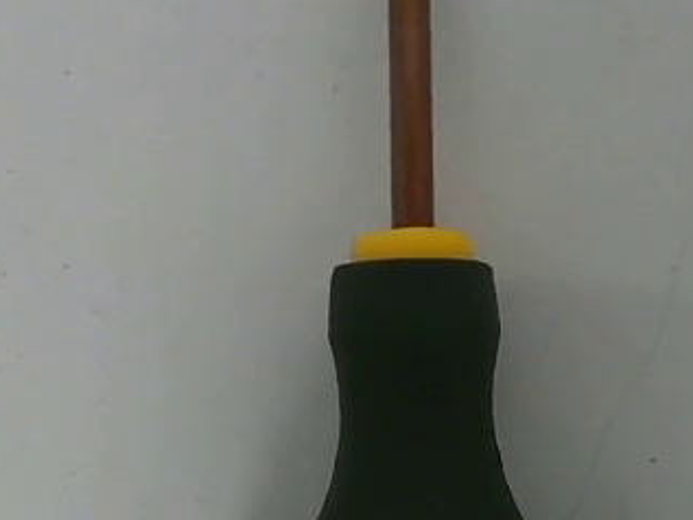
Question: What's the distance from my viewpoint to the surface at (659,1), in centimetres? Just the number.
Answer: 10.3

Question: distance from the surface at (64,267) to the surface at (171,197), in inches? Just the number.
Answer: 0.7

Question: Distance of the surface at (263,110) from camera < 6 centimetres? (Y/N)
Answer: N

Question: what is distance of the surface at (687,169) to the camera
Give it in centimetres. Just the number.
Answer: 10.2

